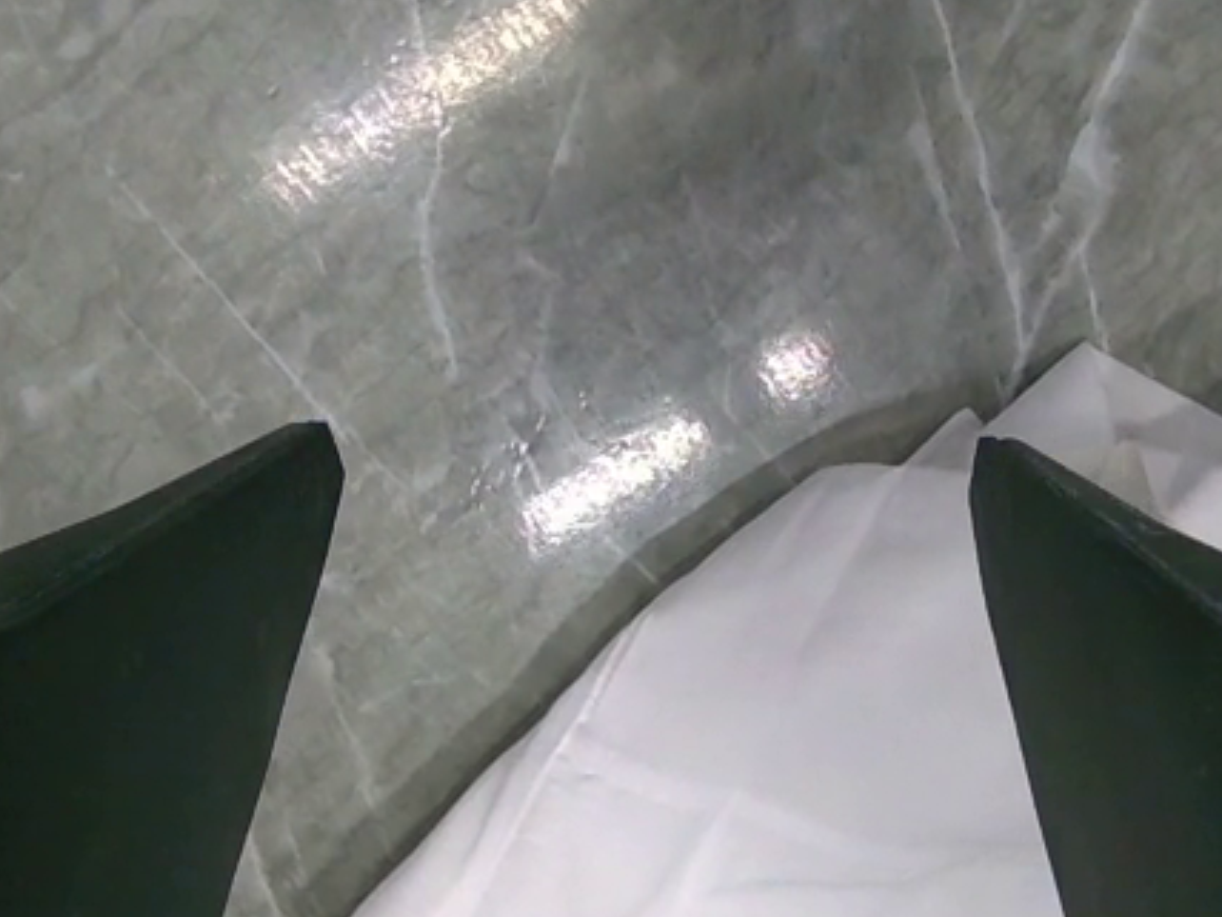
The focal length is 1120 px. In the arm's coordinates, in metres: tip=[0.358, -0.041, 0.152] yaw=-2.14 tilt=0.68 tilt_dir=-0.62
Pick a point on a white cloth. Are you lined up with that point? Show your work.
White cloth: pixel (872, 747)
Going straight down, the gripper lands at: (653, 282)
Gap right in the picture ~ 0.054 m
Gap up in the picture ~ -0.109 m
Picture right, in the arm's axes = (cos(yaw), sin(yaw)) = (cos(-2.14), sin(-2.14)) = (-0.539, -0.842)
Picture up, in the arm's axes = (-sin(yaw), cos(yaw)) = (0.842, -0.539)
Move = gap right * picture right + gap up * picture up = 0.054 * (-0.539, -0.842) + (-0.109) * (0.842, -0.539) = (-0.121, 0.013) m
Target = tip + move = (0.358, -0.041) + (-0.121, 0.013) = (0.237, -0.028) m
Length of the move = sqrt((-0.121)**2 + 0.013**2) = 0.122 m
Lined up (within 0.02 m)? 0.122 >= 0.02, so no
